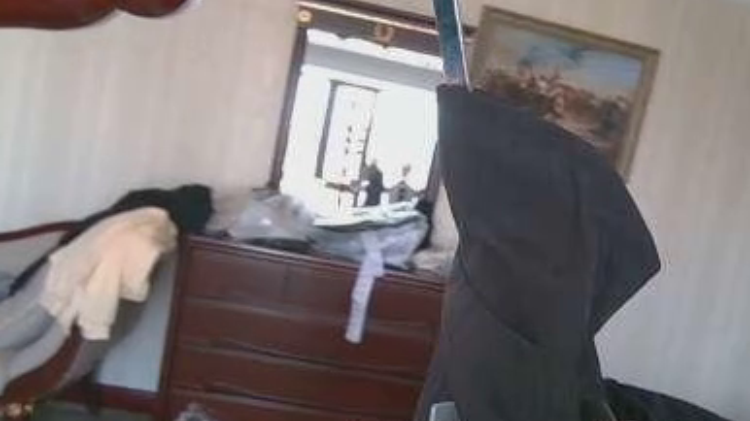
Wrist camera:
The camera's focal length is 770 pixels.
Q1. Could you tell me the width of the fabric at 102,270? In feet, please.
A1. Close to 1 foot.

